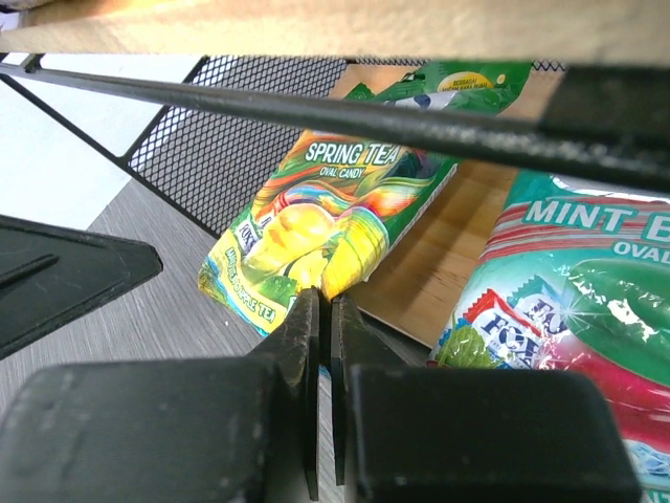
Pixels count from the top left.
Q1. Need depth of point (616, 341) from the camera. Use cm. Digits only.
A1. 11.1

Q2. Need depth of point (197, 349) from the camera. Use cm. Digits only.
A2. 25.6

Q3. Nearer to camera: point (221, 281), or point (27, 268)?
A3. point (27, 268)

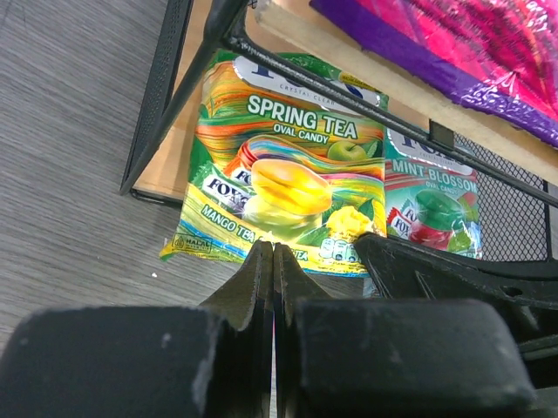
Q4. Need depth of point (221, 218) from the camera. Use cm. Digits only.
A4. 18.5

Q5. Need depth of point (281, 205) from the camera. Use cm. Digits only.
A5. 19.3

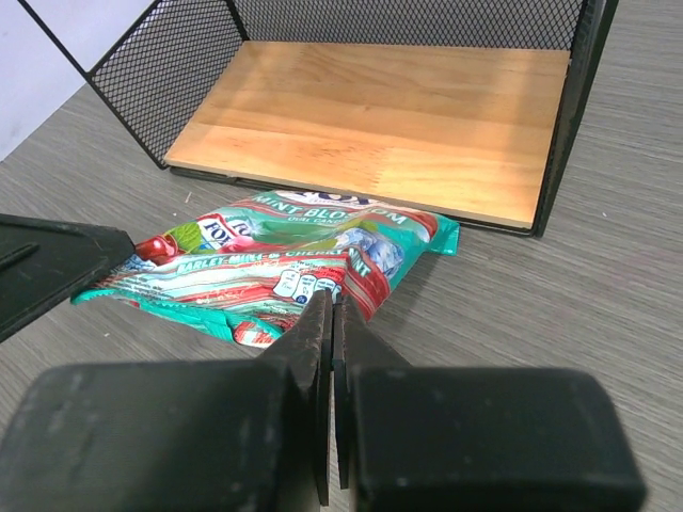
Q6. Need depth of point (559, 314) from the camera. Use cm. Digits only.
A6. 22.3

Q7. Need depth of point (658, 273) from the camera. Use cm. Digits only.
A7. 22.1

